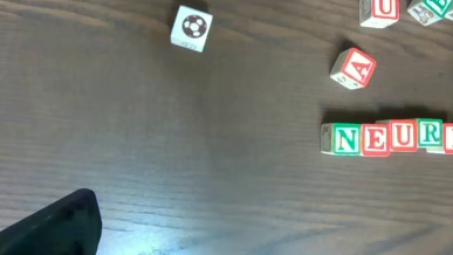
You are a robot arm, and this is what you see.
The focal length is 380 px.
how much distance between gripper fingers and the patterned cube at <355, 66>
(Unit: cm)
Answer:
Roughly 28.9 centimetres.
How much does the wrist need to advance for the fingertips to be even with the red-faced cube at <381, 1> (cm)?
Answer:
31.2 centimetres from the fingertips.
Exercise: find the lateral displacement from the fingertips to the red-faced cube at <381, 1>. (Unit: cm)
Answer:
10.7 centimetres to the right, approximately.
